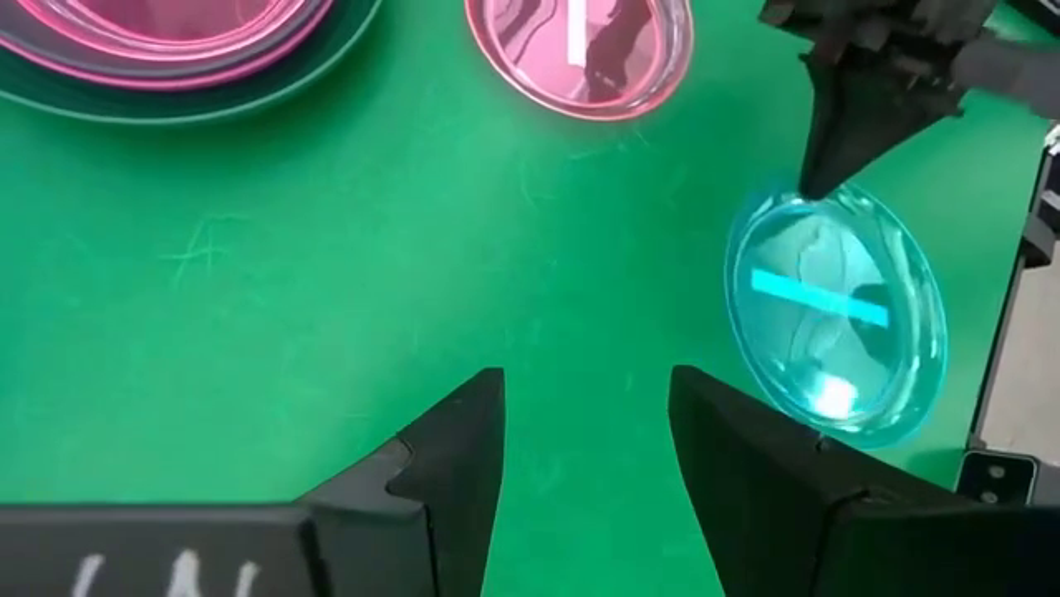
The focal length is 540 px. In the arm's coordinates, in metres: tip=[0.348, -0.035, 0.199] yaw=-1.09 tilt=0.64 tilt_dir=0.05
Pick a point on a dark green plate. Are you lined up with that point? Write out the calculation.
Dark green plate: pixel (38, 88)
Spot straight below the gripper: (447, 415)
Offset right in the image ~ -0.198 m
Offset up in the image ~ 0.146 m
Image right, in the arm's axes = (cos(yaw), sin(yaw)) = (cos(-1.09), sin(-1.09)) = (0.462, -0.887)
Image up, in the arm's axes = (-sin(yaw), cos(yaw)) = (0.887, 0.462)
Move = offset right * image right + offset up * image up = -0.198 * (0.462, -0.887) + 0.146 * (0.887, 0.462) = (0.038, 0.243) m
New position = tip + move = (0.348, -0.035) + (0.038, 0.243) = (0.386, 0.208) m
Length of the move = sqrt(0.038**2 + 0.243**2) = 0.246 m
Lined up (within 0.02 m)? 0.246 >= 0.02, so no
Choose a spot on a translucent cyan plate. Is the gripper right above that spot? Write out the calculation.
Translucent cyan plate: pixel (837, 315)
Spot straight below the gripper: (447, 415)
Offset right in the image ~ 0.265 m
Offset up in the image ~ 0.068 m
Image right, in the arm's axes = (cos(yaw), sin(yaw)) = (cos(-1.09), sin(-1.09)) = (0.462, -0.887)
Image up, in the arm's axes = (-sin(yaw), cos(yaw)) = (0.887, 0.462)
Move = offset right * image right + offset up * image up = 0.265 * (0.462, -0.887) + 0.068 * (0.887, 0.462) = (0.183, -0.204) m
New position = tip + move = (0.348, -0.035) + (0.183, -0.204) = (0.531, -0.239) m
Length of the move = sqrt(0.183**2 + (-0.204)**2) = 0.274 m
Lined up (within 0.02 m)? 0.274 >= 0.02, so no
